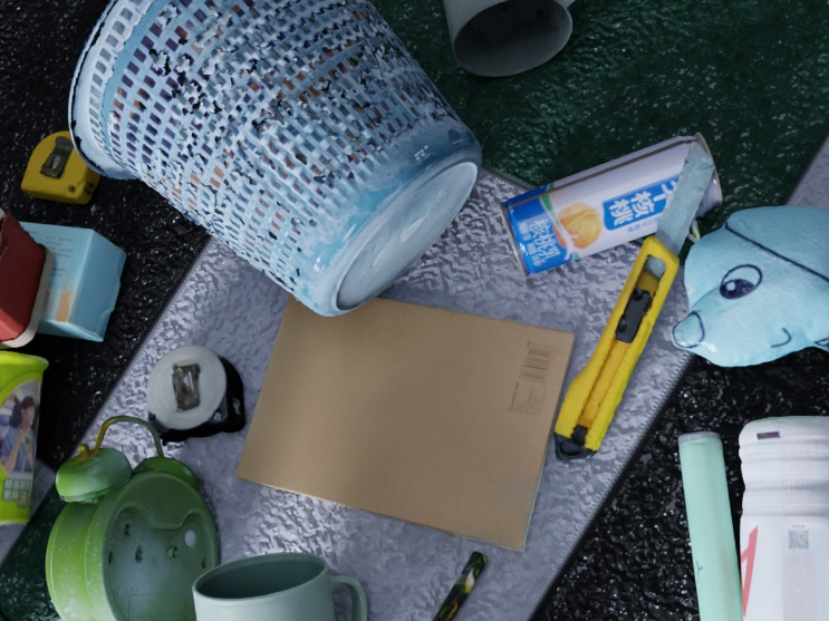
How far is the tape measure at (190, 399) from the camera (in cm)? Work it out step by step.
Opposite edges: (146, 394), (244, 394)
True size parallel to the image plane ≈ 7.0 cm
Apparent size = 244 − 146 = 98 px
Focal length ≈ 1020 px
Depth = focal length × true size ÷ apparent size = 1020 × 7.0 ÷ 98 = 72.9 cm
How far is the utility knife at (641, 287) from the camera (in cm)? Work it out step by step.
Opposite edges: (707, 149), (565, 456)
True size parallel to the image plane ≈ 21.2 cm
Apparent size = √((707 − 565)² + (456 − 149)²) = 338 px
Depth = focal length × true size ÷ apparent size = 1020 × 21.2 ÷ 338 = 64.0 cm
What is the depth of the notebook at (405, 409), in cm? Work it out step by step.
Opposite edges: (264, 375), (548, 442)
True size parallel to the image plane ≈ 19.9 cm
Apparent size = √((548 − 264)² + (442 − 375)²) = 292 px
Depth = focal length × true size ÷ apparent size = 1020 × 19.9 ÷ 292 = 69.5 cm
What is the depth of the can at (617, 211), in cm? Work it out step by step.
Opposite edges: (505, 223), (707, 148)
True size parallel to the image plane ≈ 14.0 cm
Apparent size = √((707 − 505)² + (223 − 148)²) = 215 px
Depth = focal length × true size ÷ apparent size = 1020 × 14.0 ÷ 215 = 66.4 cm
